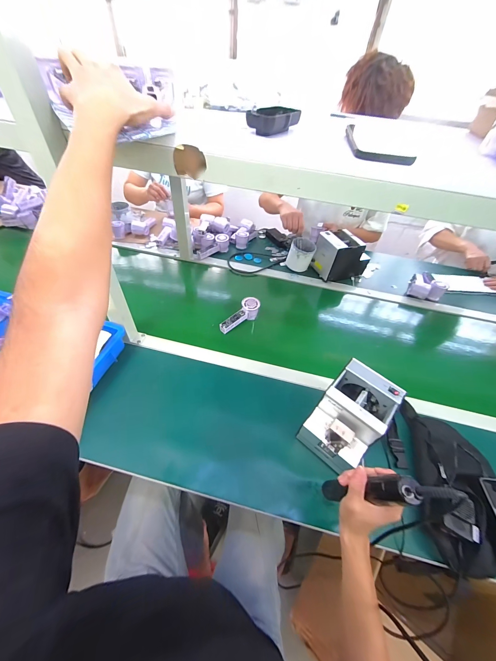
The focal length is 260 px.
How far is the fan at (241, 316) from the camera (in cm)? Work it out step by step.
Endpoints: (257, 298), (223, 334)
Physical size ≈ 15.6 cm
Apparent size = sqrt((257 - 223)^2 + (334 - 298)^2) = 50 px
Depth = focal length * physical size / apparent size = 260 * 15.6 / 50 = 81.1 cm
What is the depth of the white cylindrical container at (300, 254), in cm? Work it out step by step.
Endpoints: (306, 237), (295, 272)
Physical size ≈ 14.9 cm
Apparent size = sqrt((306 - 295)^2 + (272 - 237)^2) = 37 px
Depth = focal length * physical size / apparent size = 260 * 14.9 / 37 = 104.7 cm
